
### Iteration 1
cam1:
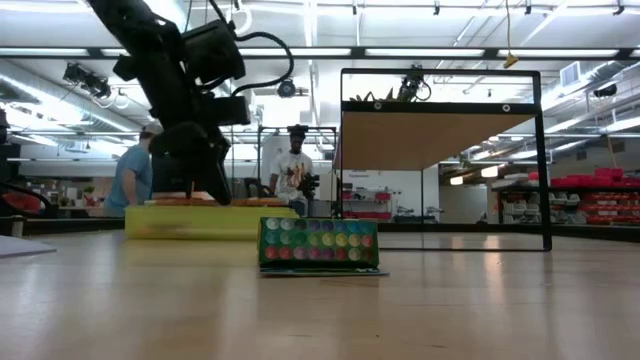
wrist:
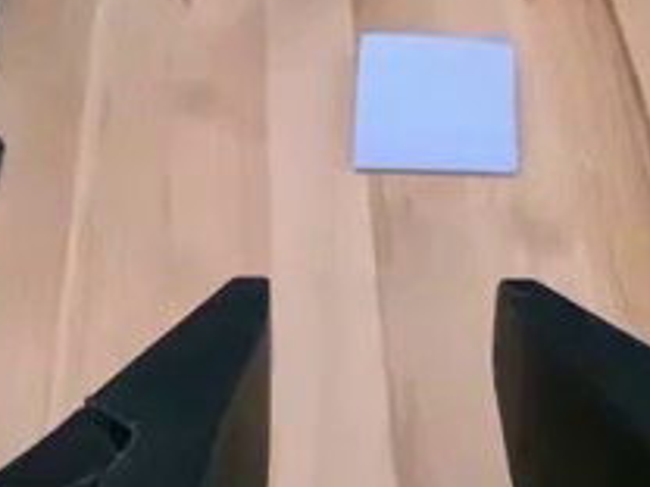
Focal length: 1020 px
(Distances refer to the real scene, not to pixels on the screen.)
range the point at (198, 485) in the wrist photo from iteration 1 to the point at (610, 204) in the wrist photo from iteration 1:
17 inches

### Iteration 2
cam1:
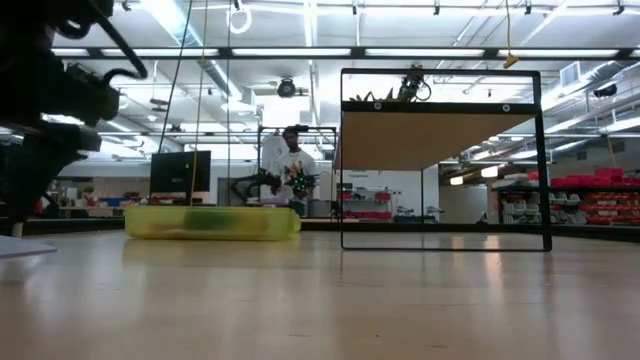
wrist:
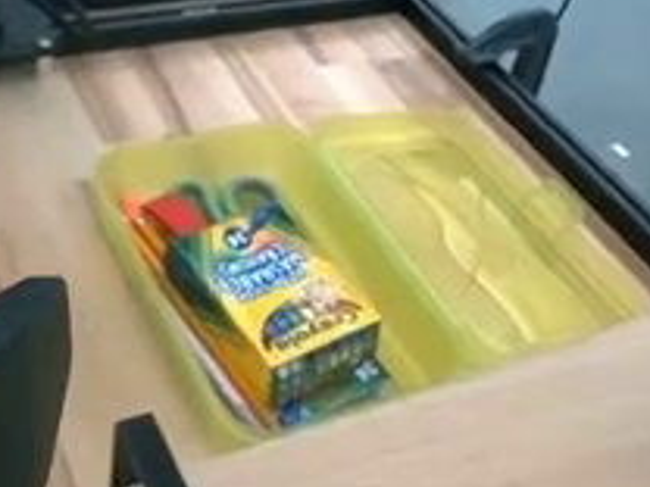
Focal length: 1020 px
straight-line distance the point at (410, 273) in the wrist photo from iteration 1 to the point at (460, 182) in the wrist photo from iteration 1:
2 inches
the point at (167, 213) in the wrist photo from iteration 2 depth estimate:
23 inches
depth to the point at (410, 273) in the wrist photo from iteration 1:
18 inches
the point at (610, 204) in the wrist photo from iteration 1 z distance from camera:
18 inches
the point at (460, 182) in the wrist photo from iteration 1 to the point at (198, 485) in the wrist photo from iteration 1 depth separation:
16 inches
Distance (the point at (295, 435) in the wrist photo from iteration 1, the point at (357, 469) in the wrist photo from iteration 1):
1 inch
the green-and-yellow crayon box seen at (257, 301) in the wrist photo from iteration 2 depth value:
21 inches
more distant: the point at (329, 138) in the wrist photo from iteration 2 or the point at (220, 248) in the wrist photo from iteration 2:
The point at (329, 138) in the wrist photo from iteration 2
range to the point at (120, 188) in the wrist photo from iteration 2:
24 inches
